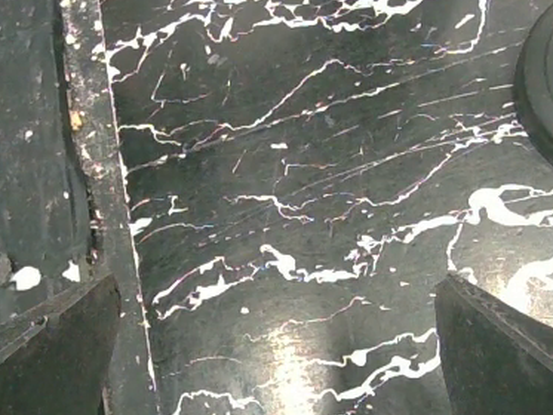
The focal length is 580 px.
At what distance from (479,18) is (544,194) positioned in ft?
0.32

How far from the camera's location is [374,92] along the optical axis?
300 millimetres

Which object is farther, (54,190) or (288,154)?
(54,190)

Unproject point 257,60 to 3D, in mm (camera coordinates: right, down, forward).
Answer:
(-11, -82, 324)

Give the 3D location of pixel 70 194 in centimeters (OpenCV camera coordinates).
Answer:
(-12.0, -0.7, 33.9)

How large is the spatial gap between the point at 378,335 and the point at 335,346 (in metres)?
0.02

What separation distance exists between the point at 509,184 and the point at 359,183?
7.0 centimetres

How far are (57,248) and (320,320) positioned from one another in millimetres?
159

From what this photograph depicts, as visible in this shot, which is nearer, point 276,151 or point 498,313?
point 498,313

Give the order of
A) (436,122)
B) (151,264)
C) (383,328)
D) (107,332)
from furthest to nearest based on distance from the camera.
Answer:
(151,264)
(436,122)
(383,328)
(107,332)

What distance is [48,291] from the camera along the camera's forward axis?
32.3 centimetres

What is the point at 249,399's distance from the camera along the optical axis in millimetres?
272

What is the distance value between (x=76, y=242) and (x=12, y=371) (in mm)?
249

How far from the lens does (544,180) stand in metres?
0.26

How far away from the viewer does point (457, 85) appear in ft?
0.95

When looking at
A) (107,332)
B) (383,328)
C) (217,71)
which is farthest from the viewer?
(217,71)

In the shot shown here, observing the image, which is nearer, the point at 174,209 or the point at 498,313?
the point at 498,313

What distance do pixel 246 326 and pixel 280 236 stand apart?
4.7cm

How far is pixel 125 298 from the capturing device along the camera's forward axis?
314 millimetres

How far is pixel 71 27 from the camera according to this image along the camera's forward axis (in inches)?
14.94

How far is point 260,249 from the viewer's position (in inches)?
11.51

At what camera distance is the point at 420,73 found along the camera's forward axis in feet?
0.97

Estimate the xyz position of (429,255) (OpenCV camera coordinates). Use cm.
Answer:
(7.1, 2.2, 26.9)
